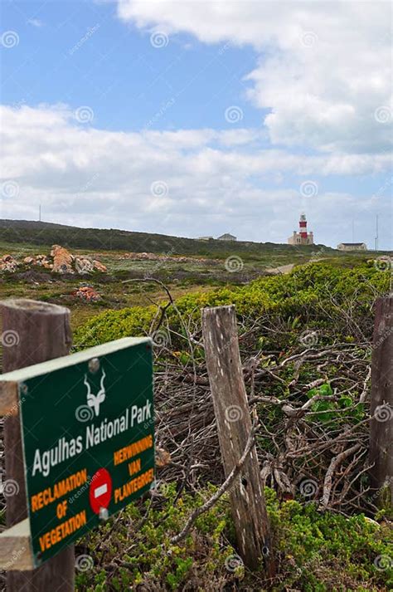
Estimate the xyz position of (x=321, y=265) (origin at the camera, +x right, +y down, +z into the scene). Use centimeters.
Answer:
(207, -51, 978)

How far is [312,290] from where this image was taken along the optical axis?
8.27 metres

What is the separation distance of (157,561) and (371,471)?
7.47 feet

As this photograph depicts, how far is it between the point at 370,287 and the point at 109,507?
6457 mm

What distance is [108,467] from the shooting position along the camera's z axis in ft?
6.62

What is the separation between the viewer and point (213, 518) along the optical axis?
9.96 ft

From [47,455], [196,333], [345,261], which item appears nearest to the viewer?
[47,455]

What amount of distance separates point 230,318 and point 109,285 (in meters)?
20.6

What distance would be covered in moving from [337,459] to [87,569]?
2205mm

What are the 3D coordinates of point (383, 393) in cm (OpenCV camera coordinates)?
(138, 72, 436)

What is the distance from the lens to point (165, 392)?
187 inches

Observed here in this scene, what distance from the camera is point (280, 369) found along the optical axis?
511 cm

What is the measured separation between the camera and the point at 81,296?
1848cm

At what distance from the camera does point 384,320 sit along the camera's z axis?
14.3 feet

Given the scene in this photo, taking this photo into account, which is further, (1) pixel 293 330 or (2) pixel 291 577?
(1) pixel 293 330

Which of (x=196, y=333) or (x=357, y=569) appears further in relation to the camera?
(x=196, y=333)

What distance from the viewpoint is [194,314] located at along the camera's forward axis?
659 cm

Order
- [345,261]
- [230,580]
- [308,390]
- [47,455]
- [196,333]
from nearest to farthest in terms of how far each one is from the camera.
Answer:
[47,455], [230,580], [308,390], [196,333], [345,261]

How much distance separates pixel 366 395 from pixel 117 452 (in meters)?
3.33

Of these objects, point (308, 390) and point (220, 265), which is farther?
point (220, 265)

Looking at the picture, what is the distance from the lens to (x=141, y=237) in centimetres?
6212

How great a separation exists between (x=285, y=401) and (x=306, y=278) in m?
4.92

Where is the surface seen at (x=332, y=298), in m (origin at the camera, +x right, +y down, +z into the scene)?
(1.76, 0.03, 7.61)
